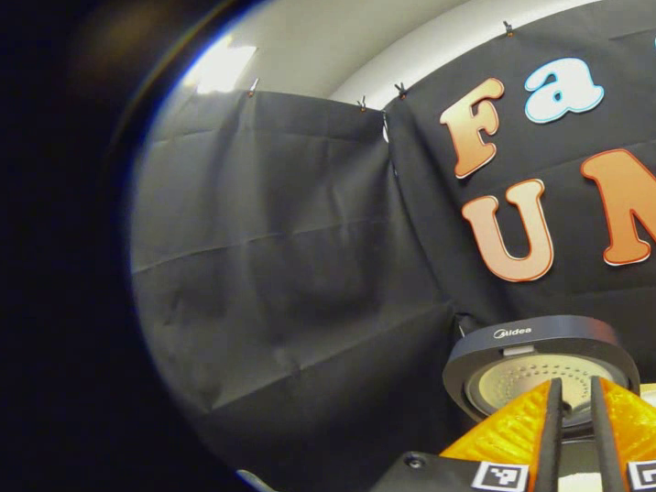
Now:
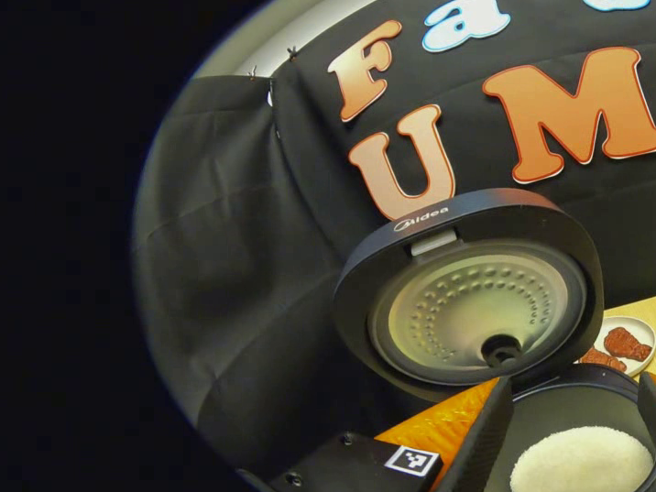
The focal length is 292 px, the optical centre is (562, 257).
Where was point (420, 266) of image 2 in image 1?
[508, 359]
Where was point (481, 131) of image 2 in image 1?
[579, 210]
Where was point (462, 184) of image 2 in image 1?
[559, 258]
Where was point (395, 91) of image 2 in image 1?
[503, 158]
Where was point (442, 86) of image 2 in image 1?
[546, 161]
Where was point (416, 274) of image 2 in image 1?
[504, 362]
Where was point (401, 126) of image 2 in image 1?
[509, 195]
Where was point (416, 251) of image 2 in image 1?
[506, 353]
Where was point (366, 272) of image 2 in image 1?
[470, 358]
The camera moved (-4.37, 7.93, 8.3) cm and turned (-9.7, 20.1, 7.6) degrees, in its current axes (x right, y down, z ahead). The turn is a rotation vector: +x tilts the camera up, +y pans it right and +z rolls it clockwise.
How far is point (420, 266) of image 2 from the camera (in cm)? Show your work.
Match in image 1: (508, 359)
Lens distortion: too large to triangulate
Depth ≈ 17.9 cm
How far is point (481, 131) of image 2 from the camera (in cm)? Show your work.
Match in image 1: (579, 210)
Lens distortion: too large to triangulate
Depth ≈ 59.4 cm
